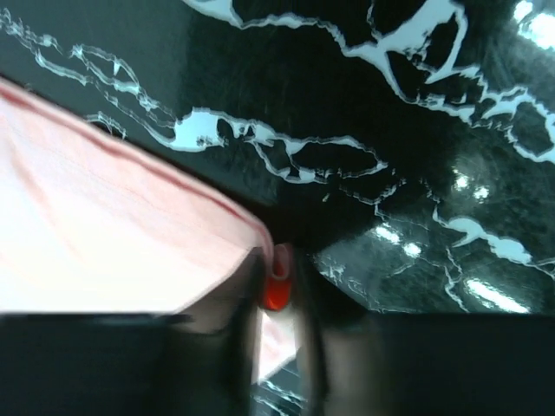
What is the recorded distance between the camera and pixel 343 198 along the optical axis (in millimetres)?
120

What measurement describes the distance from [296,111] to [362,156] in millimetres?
25

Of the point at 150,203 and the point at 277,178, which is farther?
the point at 150,203

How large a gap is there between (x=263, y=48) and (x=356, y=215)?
0.064 metres

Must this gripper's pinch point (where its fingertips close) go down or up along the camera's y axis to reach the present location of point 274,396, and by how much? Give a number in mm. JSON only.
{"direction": "down", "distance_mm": 139}

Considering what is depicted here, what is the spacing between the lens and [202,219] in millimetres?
148

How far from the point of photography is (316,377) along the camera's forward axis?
0.067 m

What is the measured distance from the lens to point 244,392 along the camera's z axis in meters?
0.085

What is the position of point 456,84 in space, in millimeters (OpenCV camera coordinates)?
(44, -32, 84)

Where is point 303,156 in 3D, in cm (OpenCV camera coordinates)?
(0.8, -1.9, 11.4)

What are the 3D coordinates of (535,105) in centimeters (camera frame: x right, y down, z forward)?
(6.1, -2.6, 8.1)

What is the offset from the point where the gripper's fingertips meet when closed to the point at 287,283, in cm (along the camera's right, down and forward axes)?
(0.4, 1.1, -0.8)

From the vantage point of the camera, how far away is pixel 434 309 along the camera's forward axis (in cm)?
14.2

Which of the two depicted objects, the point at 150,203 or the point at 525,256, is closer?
the point at 525,256

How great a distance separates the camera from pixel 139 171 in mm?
143

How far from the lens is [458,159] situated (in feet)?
0.315

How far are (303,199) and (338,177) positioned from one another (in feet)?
0.059

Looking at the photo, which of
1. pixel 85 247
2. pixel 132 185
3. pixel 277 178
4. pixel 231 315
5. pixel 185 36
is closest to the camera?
pixel 231 315

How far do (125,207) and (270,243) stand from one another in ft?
0.235

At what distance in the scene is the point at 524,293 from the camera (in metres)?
0.120

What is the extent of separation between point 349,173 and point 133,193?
3.85 inches

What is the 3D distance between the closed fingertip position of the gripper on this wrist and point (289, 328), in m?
0.061

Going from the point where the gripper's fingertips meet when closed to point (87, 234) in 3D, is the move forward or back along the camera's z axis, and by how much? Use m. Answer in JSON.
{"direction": "forward", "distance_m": 0.033}

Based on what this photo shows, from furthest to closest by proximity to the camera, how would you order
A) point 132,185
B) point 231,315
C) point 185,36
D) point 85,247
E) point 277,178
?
point 85,247, point 132,185, point 277,178, point 185,36, point 231,315

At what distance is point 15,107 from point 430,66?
165 mm

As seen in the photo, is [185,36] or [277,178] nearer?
[185,36]

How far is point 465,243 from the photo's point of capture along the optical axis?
0.376 ft
